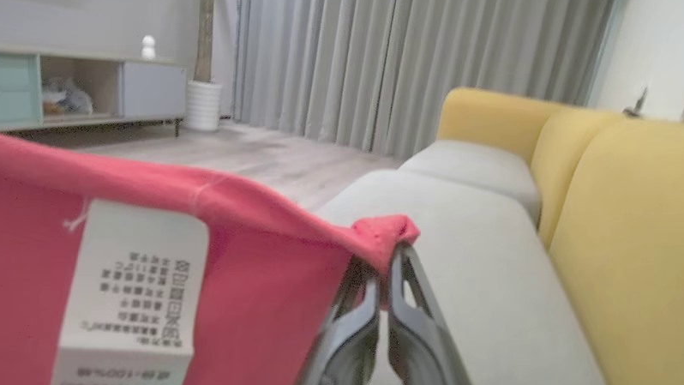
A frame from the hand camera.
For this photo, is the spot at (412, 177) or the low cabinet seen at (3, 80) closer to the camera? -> The spot at (412, 177) sits closer.
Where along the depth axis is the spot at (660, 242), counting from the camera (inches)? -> 21.5 inches or so.
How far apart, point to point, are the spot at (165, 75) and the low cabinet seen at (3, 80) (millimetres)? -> Around 922 millimetres.
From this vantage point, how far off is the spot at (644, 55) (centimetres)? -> It's roughly 185.3 centimetres from the lens.
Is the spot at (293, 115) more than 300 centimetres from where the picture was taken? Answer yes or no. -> Yes.
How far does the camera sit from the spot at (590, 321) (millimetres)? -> Depth: 715 millimetres.
